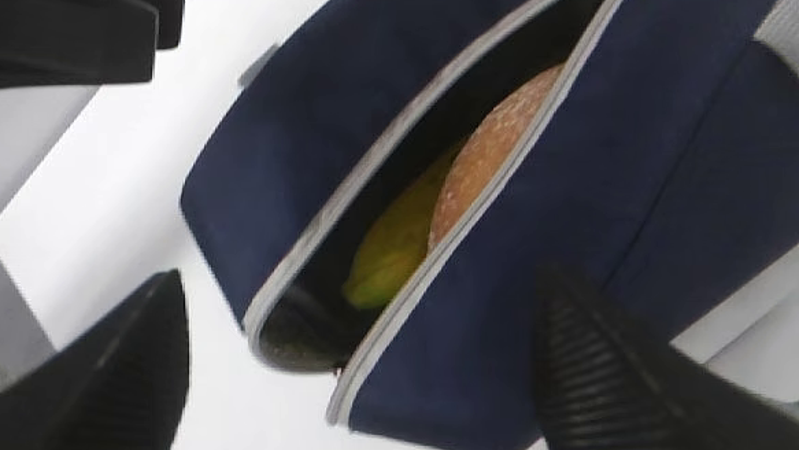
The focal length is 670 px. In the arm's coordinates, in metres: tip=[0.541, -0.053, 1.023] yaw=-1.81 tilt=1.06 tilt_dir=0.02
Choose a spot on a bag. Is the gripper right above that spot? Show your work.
Bag: at (651, 177)
Where the gripper would land: (497, 427)
Error right in the picture ≈ 0.058 m
Error up in the picture ≈ 0.057 m
Picture right, in the arm's axes = (cos(yaw), sin(yaw)) = (cos(-1.81), sin(-1.81)) = (-0.237, -0.972)
Picture up, in the arm's axes = (-sin(yaw), cos(yaw)) = (0.972, -0.237)
Move = error right · picture right + error up · picture up = 0.058 · (-0.237, -0.972) + 0.057 · (0.972, -0.237) = (0.042, -0.070) m
New position = tip + move = (0.541, -0.053) + (0.042, -0.070) = (0.583, -0.123) m
Length of the move = √(0.042² + (-0.070)²) = 0.082 m
Lined up (within 0.02 m)? 0.082 ≥ 0.02, so no
